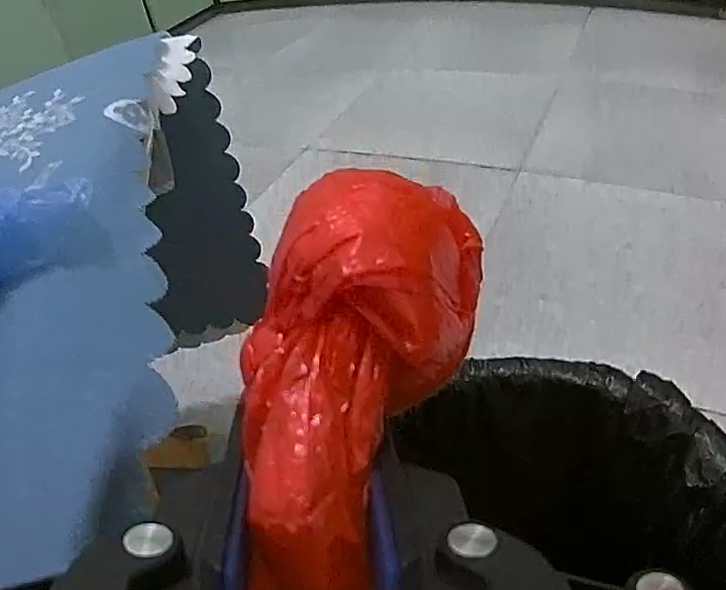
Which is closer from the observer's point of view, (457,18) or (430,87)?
(430,87)

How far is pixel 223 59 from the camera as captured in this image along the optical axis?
2.02m

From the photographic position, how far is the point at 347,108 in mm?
1517

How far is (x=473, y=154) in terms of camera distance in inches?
48.84

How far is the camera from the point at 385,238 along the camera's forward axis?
0.344ft

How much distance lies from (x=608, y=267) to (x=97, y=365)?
0.88 m

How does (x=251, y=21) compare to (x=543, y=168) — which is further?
(x=251, y=21)

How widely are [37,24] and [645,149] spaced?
1905 mm

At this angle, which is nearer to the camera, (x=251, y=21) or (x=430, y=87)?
(x=430, y=87)

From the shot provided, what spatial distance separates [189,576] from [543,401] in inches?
14.97

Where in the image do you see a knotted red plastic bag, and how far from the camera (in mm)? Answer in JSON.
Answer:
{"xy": [358, 361], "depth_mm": 100}

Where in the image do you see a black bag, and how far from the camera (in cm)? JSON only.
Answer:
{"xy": [692, 472], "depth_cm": 34.5}

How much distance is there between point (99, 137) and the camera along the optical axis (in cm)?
31.4

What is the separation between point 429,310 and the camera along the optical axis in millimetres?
103

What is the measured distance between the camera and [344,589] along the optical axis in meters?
0.09

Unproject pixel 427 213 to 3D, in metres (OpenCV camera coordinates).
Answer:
(0.012, -0.015, 0.112)

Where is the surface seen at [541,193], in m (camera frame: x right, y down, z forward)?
(0.333, -0.185, 1.106)

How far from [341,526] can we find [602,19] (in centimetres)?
205.9

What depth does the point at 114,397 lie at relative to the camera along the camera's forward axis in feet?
0.58
